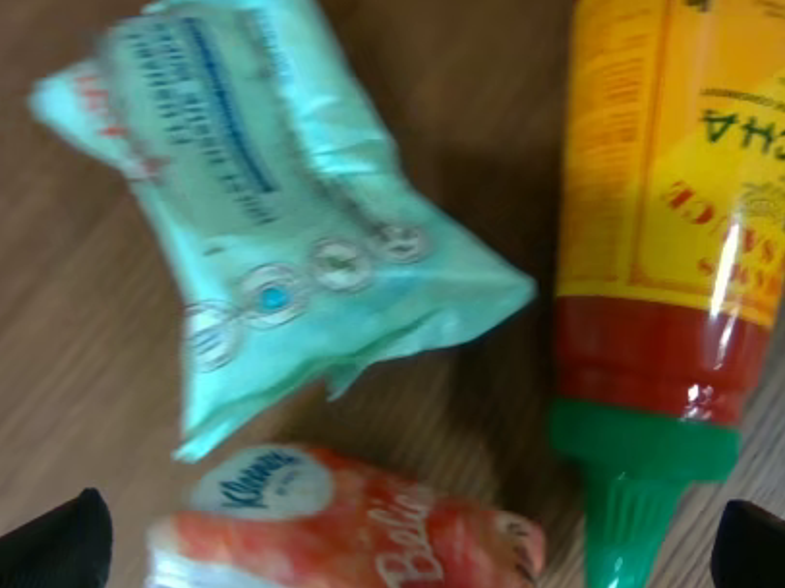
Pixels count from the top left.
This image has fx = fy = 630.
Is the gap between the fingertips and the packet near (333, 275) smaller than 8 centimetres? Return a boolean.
true
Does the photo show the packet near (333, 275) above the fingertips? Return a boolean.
true
